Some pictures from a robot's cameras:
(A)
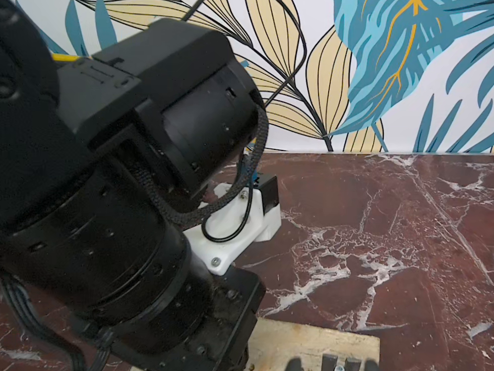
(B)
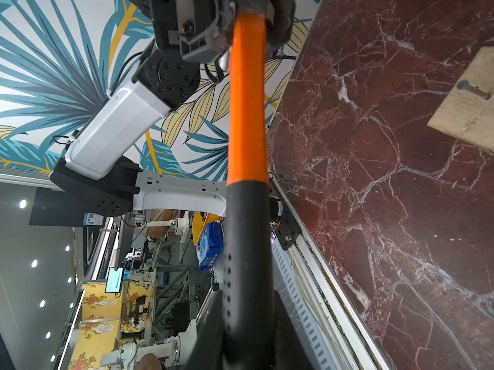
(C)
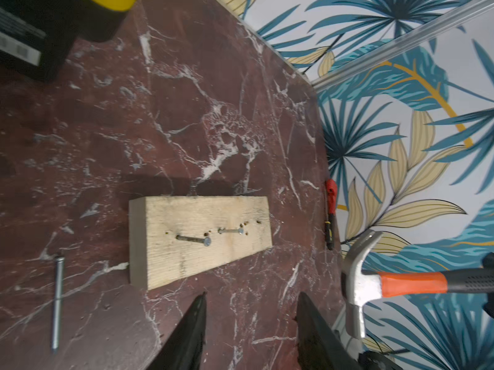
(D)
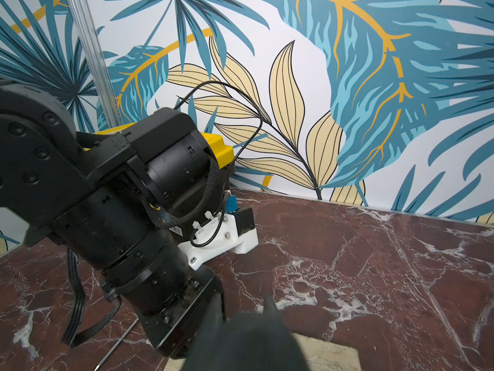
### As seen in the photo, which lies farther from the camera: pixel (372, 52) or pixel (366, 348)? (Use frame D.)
Pixel (372, 52).

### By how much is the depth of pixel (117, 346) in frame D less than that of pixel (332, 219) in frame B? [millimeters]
105 millimetres.

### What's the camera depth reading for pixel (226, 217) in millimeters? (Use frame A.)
245 millimetres.

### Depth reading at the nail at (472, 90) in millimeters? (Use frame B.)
189 millimetres.

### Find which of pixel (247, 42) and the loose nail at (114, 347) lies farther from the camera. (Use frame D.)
Pixel (247, 42).

